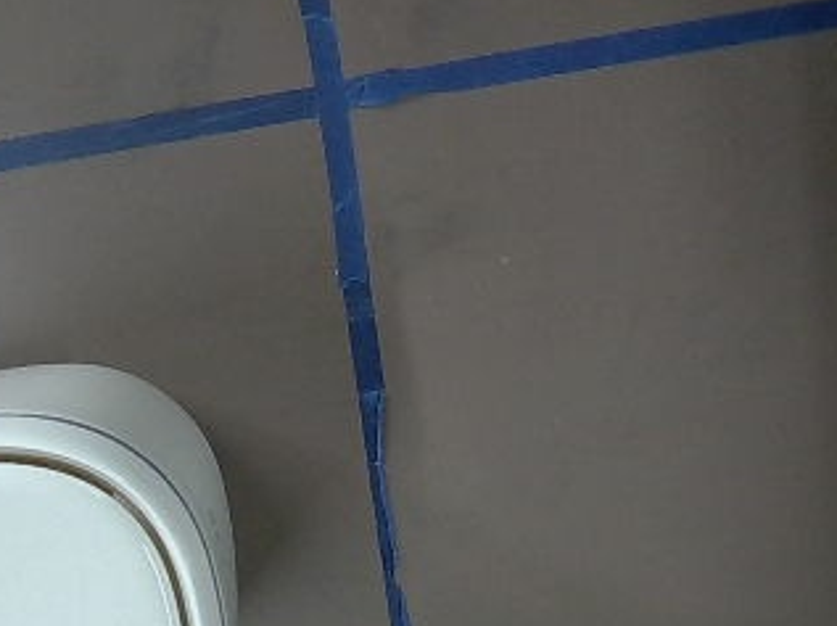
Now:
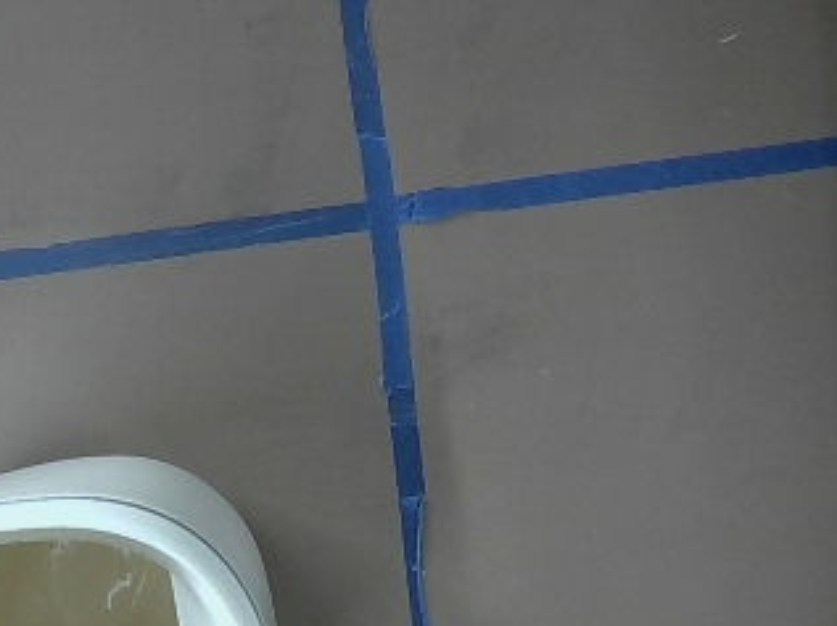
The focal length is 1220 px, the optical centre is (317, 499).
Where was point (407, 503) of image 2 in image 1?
[367, 399]
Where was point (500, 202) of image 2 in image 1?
[453, 83]
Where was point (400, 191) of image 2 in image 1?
[348, 75]
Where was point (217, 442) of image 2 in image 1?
[172, 342]
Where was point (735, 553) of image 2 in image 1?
[701, 440]
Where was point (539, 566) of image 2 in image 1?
[503, 459]
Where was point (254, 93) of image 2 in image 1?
out of view
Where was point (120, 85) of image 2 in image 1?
out of view
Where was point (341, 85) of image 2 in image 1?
out of view
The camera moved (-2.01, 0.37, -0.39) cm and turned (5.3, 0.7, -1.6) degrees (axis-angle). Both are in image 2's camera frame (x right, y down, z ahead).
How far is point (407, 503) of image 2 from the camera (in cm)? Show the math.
In image 1: (367, 399)
Lens distortion: small
Without the rotation = (367, 399) rotated by (-5.3, -0.7, 1.6) degrees = (353, 513)
Parallax in x = 353 - 407 = -54 px
Pixels from centre = 353 - 317 = 36 px
Depth = (focal length × move right - pixels from centre × move ahead) / parallax = (1220 × (-2.01) - 36 × (-0.39)) / (-54) = (-2452.2 - (-14.04)) / (-54) = -2438.16 / (-54) = 45.2 cm
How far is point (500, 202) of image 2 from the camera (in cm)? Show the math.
In image 1: (453, 83)
Lens distortion: small
Without the rotation = (453, 83) rotated by (-5.3, -0.7, 1.6) degrees = (444, 210)
Parallax in x = 444 - 500 = -56 px
Pixels from centre = 444 - 317 = 127 px
Depth = (focal length × move right - pixels from centre × move ahead) / parallax = (1220 × (-2.01) - 127 × (-0.39)) / (-56) = (-2452.2 - (-49.53)) / (-56) = -2402.67 / (-56) = 42.9 cm
